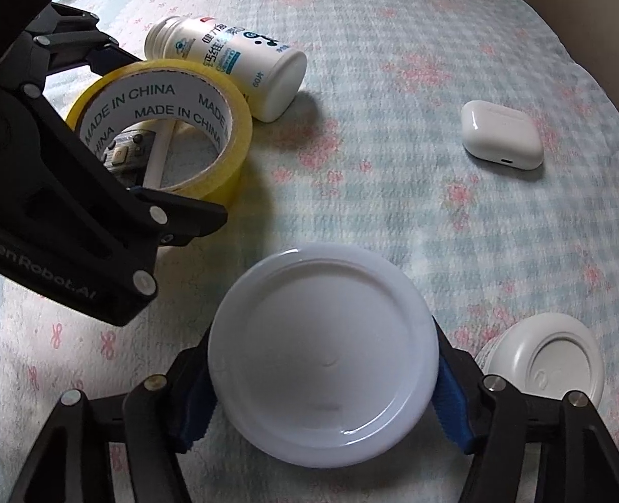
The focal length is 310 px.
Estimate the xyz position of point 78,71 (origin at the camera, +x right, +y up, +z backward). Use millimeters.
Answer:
(-235, 179, -213)

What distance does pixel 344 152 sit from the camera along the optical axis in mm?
162

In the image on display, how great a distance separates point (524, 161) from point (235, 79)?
17.4cm

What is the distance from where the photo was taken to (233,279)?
0.454ft

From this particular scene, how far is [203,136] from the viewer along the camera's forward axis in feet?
0.541

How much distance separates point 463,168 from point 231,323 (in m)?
0.147

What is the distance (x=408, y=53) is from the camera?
0.200m

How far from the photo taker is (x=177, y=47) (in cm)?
14.9

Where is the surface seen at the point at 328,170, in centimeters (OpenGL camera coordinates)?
(0.9, 4.2, -15.8)

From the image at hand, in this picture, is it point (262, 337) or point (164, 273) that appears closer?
point (262, 337)

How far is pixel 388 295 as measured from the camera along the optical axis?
97 mm

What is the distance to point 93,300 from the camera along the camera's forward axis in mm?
71

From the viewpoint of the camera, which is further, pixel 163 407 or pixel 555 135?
pixel 555 135

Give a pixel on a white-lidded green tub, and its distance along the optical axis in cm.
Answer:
[322,362], 9.1 cm

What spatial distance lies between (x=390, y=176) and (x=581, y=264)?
0.437 feet

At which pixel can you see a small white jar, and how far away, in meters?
(551, 362), 0.090 meters

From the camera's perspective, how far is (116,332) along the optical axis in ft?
0.421

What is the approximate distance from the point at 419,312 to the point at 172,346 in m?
0.103

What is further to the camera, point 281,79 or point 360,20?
point 360,20
